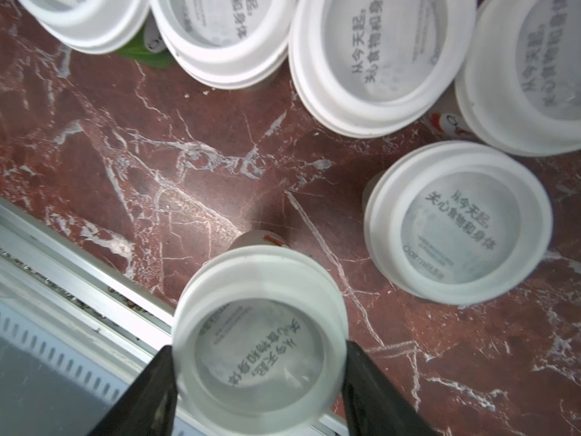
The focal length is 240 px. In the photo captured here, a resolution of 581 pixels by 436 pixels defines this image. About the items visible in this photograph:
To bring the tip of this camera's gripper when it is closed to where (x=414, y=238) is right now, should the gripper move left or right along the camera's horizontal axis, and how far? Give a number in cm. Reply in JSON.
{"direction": "right", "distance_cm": 7.0}

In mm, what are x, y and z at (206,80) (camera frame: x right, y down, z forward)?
(-42, -63, 115)

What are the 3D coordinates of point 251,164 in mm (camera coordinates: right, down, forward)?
(-31, -39, 189)

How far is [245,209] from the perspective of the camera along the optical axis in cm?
19.6

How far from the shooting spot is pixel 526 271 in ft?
0.389

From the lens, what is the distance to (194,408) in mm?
86

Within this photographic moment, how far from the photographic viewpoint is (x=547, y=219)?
0.372 ft

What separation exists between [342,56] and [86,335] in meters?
0.303

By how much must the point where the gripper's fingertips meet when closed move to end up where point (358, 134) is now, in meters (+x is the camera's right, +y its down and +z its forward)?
(0.042, -0.086, 0.024)

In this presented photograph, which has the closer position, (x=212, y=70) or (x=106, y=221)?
(x=212, y=70)

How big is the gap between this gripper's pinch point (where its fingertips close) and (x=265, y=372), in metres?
0.011

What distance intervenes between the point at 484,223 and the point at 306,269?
0.093 metres

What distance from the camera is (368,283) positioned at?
0.207 metres

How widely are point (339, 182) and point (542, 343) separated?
19.3 cm

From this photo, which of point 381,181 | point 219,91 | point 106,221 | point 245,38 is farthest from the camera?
point 106,221

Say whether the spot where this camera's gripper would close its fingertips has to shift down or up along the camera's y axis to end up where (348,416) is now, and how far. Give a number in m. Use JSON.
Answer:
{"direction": "down", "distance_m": 0.019}

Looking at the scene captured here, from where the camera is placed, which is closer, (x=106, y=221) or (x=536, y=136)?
(x=536, y=136)

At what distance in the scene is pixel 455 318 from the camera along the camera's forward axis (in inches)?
8.31

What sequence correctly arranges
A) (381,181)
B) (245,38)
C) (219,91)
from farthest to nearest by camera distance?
(219,91) > (381,181) > (245,38)

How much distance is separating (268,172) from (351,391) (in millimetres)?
140

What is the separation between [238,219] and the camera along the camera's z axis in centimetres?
19.8

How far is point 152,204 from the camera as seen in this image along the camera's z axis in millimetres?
197

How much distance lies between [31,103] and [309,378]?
286mm

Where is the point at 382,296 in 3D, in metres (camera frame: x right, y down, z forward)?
(0.073, 0.059, 0.208)

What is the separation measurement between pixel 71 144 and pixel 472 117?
0.278 meters

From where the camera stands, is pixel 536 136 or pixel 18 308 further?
pixel 18 308

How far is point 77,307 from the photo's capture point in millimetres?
219
